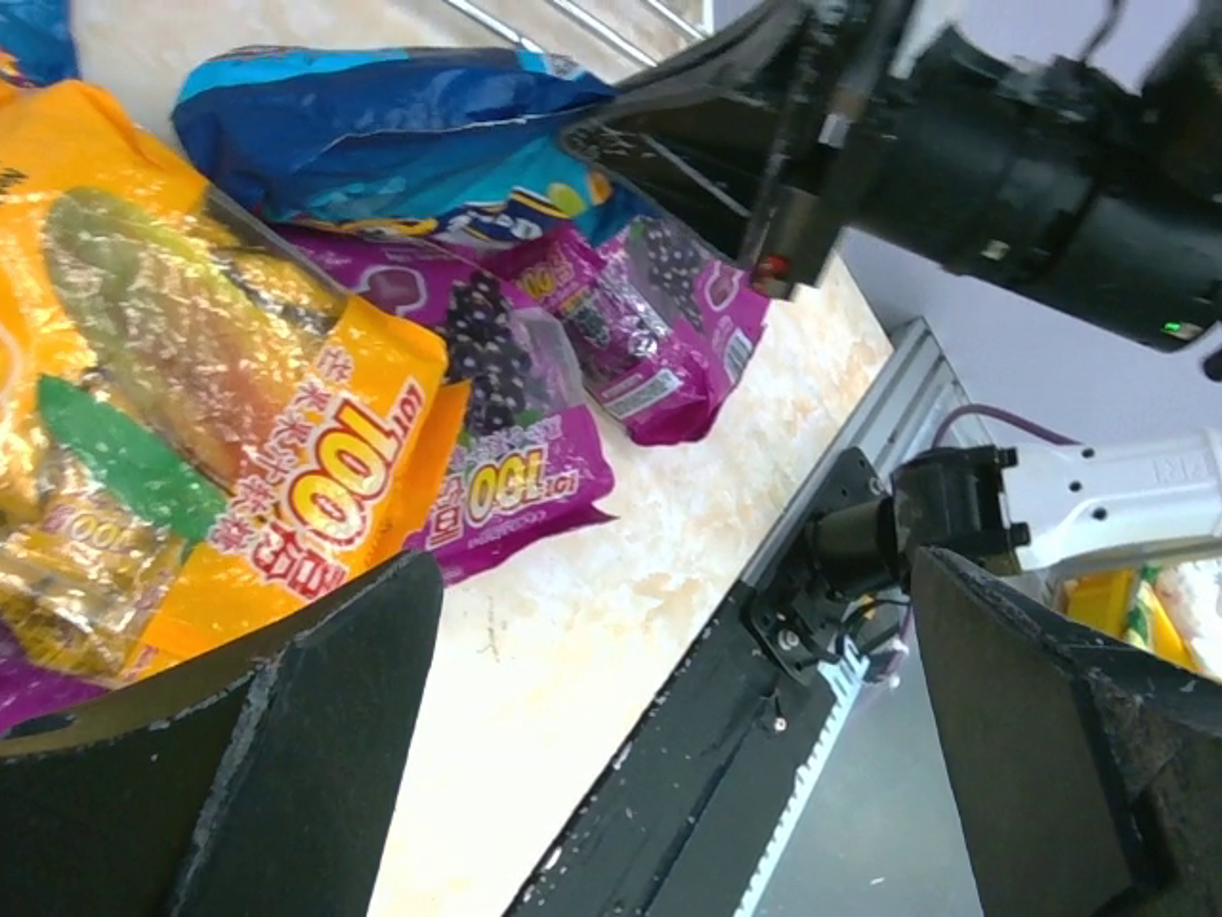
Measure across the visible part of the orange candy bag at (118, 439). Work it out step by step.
Real size ≈ 14.1 cm
Edges: (55, 667), (193, 170)
Size in the image = sqrt((193 - 55)^2 + (667 - 170)^2) = 516 px
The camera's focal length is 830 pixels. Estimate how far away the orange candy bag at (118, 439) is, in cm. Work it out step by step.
Distance = focal length * real size / size in the image = 830 * 14.1 / 516 = 22.7 cm
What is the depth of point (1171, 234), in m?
0.213
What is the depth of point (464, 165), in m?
0.284
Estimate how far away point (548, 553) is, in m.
0.439
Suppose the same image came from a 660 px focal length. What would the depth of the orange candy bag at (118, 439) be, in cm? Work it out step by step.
Distance = focal length * real size / size in the image = 660 * 14.1 / 516 = 18.0 cm
